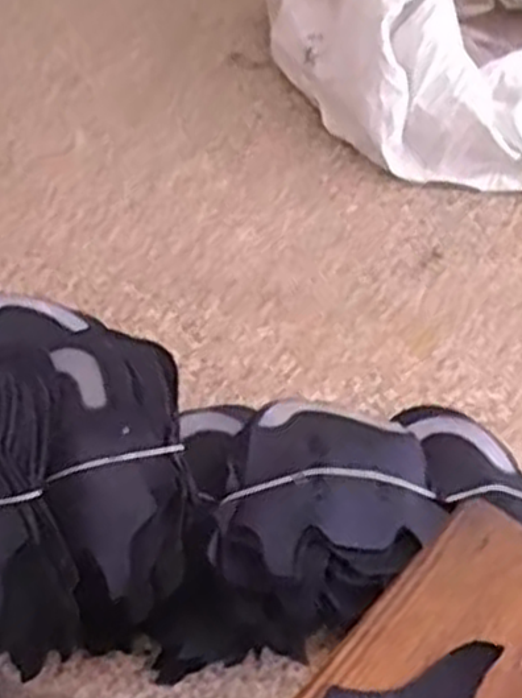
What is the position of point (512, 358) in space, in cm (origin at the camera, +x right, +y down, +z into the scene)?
(29.8, 1.1, 114.2)

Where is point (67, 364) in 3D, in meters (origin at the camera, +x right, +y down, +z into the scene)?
(-0.181, 0.015, 0.918)

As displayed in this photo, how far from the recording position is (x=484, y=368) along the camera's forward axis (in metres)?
1.13

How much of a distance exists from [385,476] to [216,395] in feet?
0.92

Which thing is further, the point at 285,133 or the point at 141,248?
the point at 285,133

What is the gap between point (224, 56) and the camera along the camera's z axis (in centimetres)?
152.6

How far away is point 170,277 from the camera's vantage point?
47.35 inches

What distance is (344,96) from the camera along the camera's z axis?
1.34 meters

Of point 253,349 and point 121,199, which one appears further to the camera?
point 121,199

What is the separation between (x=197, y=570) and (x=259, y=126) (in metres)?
0.79

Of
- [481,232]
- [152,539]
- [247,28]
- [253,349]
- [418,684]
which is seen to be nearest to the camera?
[418,684]

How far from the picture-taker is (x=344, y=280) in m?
1.21

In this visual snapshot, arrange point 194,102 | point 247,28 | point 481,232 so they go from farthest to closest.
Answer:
point 247,28 → point 194,102 → point 481,232

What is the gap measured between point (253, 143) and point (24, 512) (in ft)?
2.40

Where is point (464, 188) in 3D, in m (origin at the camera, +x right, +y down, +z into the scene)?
(0.278, -0.219, 1.327)

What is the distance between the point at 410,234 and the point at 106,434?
575 millimetres

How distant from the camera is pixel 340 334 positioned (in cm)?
115.3

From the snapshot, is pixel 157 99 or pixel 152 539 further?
pixel 157 99

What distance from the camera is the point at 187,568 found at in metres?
0.80

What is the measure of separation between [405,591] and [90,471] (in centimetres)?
41.4

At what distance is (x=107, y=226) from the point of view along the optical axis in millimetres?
1254

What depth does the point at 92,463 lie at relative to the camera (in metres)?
0.84

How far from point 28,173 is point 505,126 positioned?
64.1 centimetres
